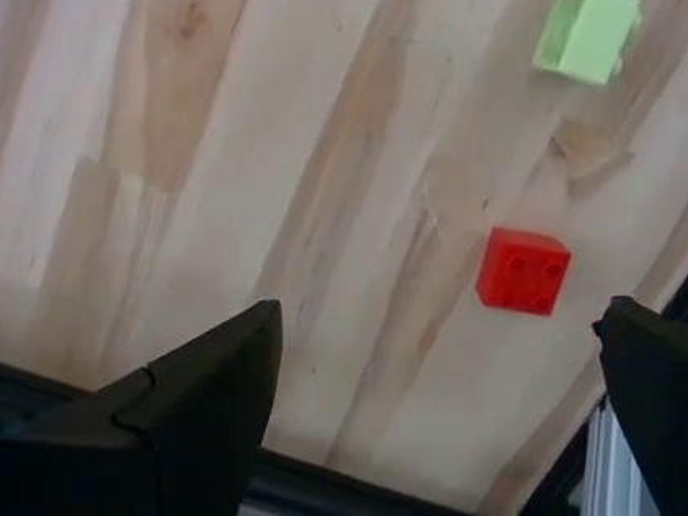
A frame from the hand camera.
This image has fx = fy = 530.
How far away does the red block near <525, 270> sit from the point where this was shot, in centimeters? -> 22.4 cm
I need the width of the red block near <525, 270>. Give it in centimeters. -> 3.6 cm
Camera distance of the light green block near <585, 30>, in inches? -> 7.3 in
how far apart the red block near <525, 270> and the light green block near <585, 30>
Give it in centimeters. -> 9.7 cm
